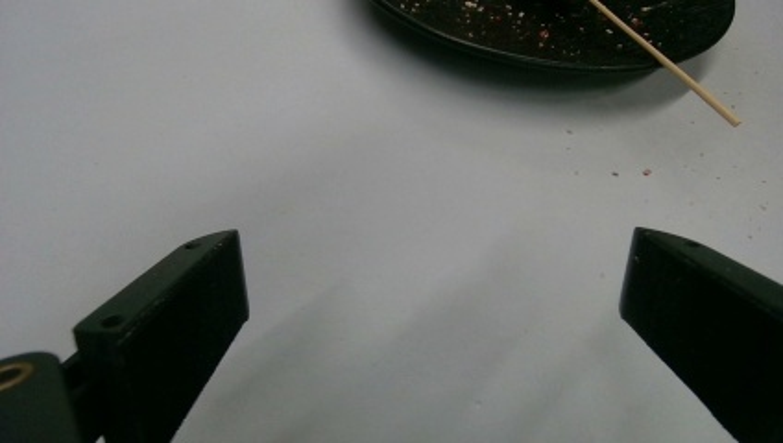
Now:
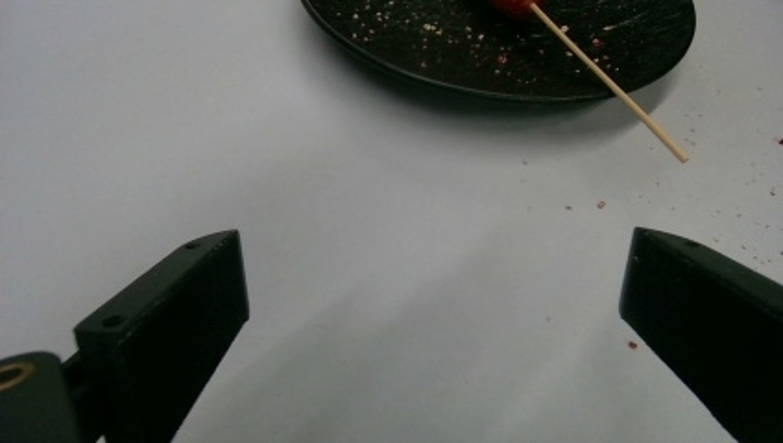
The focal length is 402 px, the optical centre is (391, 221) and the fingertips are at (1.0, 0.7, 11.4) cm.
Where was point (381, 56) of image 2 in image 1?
[428, 23]
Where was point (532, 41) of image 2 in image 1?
[571, 20]
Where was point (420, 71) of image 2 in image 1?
[467, 38]
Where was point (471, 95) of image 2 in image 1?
[520, 61]
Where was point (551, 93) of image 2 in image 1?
[598, 62]
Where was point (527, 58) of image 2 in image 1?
[568, 34]
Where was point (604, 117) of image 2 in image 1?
[645, 92]
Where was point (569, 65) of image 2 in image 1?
[611, 41]
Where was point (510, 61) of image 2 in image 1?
[552, 36]
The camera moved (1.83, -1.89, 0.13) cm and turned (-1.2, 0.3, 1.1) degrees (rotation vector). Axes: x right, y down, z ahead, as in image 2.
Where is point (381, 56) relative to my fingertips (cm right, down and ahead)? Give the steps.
In image 1: (428, 23)
Lens distortion: small
With the camera's turn undone = (428, 23) rotated by (1.2, -0.3, -1.1) degrees = (422, 12)
Shift in y = 12 - 56 = -44 px
Pixels from centre = 12 - 221 = -209 px
Depth = (focal length * move down - pixels from centre * move ahead) / shift = (402 * (-1.89) - (-209) * 0.13) / (-44) = (-759.78 - (-27.17)) / (-44) = -732.61 / (-44) = 16.7 cm
Right of the camera = (x - centre x) * depth / focal length = (381 - 391) * 16.7 / 402 = -0.4 cm
Down from the camera = (y - centre y) * depth / focal length = (56 - 221) * 16.7 / 402 = -6.9 cm
Offset = (right, down, depth) - fingertips = (-0.4, -6.9, 16.7) - (1.0, 0.7, 11.4) = (-1.4, -7.6, 5.3) cm
If I closed now, would that point be between the fingertips? no
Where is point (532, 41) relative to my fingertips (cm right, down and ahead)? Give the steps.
In image 1: (571, 20)
Lens distortion: small
With the camera's turn undone = (571, 20) rotated by (1.2, -0.3, -1.1) degrees = (566, 6)
Shift in y = 6 - 41 = -35 px
Pixels from centre = 6 - 221 = -215 px
Depth = (focal length * move down - pixels from centre * move ahead) / shift = (402 * (-1.89) - (-215) * 0.13) / (-35) = (-759.78 - (-27.95)) / (-35) = -731.83 / (-35) = 20.9 cm
Right of the camera = (x - centre x) * depth / focal length = (532 - 391) * 20.9 / 402 = 7.3 cm
Down from the camera = (y - centre y) * depth / focal length = (41 - 221) * 20.9 / 402 = -9.4 cm
Offset = (right, down, depth) - fingertips = (7.3, -9.4, 20.9) - (1.0, 0.7, 11.4) = (6.3, -10.1, 9.5) cm
If I closed now, would that point be between the fingertips? no
